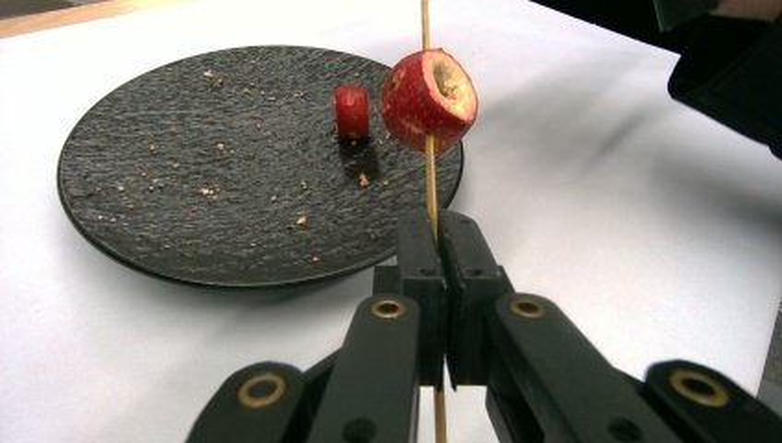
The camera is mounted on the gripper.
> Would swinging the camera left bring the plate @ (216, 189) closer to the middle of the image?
yes
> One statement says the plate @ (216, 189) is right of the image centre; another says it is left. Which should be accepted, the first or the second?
the second
